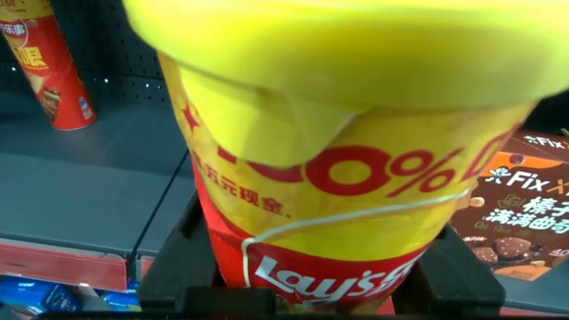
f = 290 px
**What's the range from the camera to the spot at 82,295? Report lengths in inches. Tell me briefly.**
24.1 in.

**dist the spot at 82,295 to the spot at 516,161? Report lengths in inches. Answer in a sentence.**
My estimate is 30.9 in.

**I want to know how far the spot at 98,254 is from the camera. Report lengths in inches. Tell me briefly.**
11.7 in.

**What's the z-distance of the spot at 95,140 from the camera? Report lengths in inches. Tell me briefly.**
Somewhere near 16.5 in.

**Tell me how far into the scene the spot at 68,135 sits, measured from the camera. Report lengths in inches. Tell me briefly.**
Looks like 16.6 in.

**Which sits closer to the camera, the spot at 158,213 or the spot at 516,161, in this frame? Tell me briefly.**
Going with the spot at 516,161.

**depth of the spot at 515,187
Report lengths in inches. Answer in a sentence.**
The spot at 515,187 sits about 8.9 in away.

